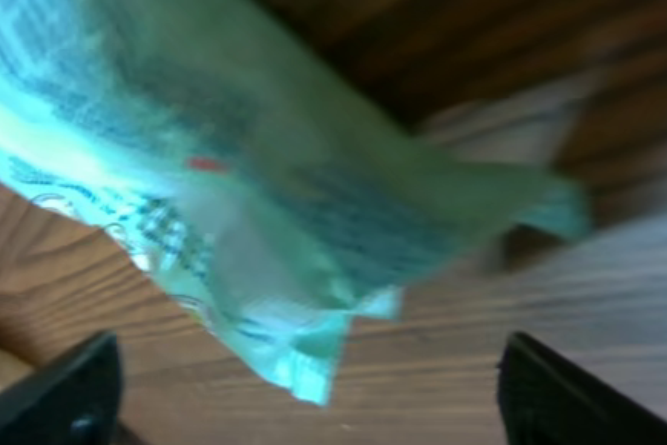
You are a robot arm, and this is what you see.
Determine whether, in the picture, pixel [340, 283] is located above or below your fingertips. In the picture, pixel [340, 283] is above the fingertips.
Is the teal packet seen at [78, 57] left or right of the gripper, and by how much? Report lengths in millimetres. Something like 34 mm to the left.
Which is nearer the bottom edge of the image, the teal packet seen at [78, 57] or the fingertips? The fingertips are nearer the bottom of the image than the teal packet seen at [78, 57].
